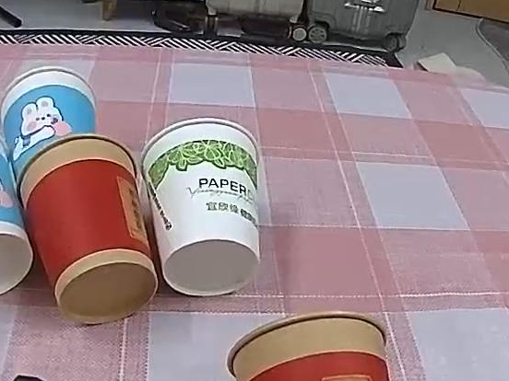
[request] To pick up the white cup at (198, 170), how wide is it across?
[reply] About 6.0cm.
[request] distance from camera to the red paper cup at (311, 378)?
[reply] About 21.8cm.
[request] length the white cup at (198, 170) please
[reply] About 10.4cm.
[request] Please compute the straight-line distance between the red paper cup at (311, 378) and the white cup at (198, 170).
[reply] About 14.4cm.
